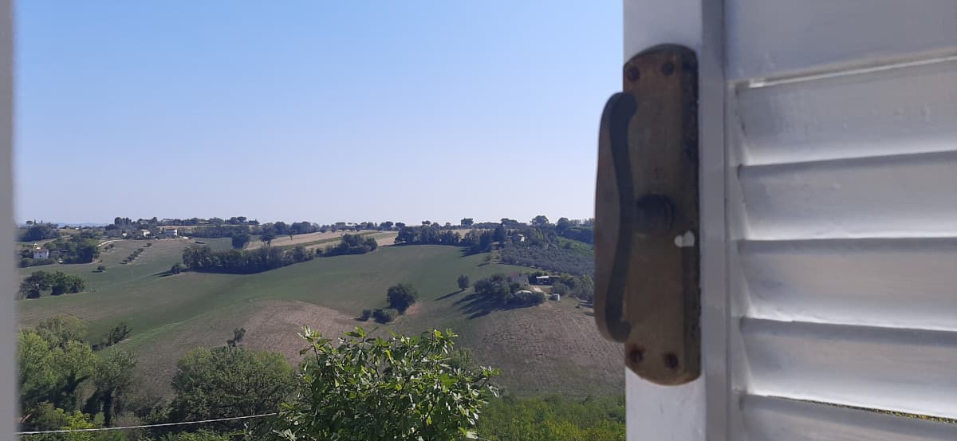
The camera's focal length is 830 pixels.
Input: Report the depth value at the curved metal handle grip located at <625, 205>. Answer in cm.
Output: 38.3
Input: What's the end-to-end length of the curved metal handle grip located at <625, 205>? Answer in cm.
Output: 11.5
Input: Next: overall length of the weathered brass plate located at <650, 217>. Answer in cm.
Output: 15.4
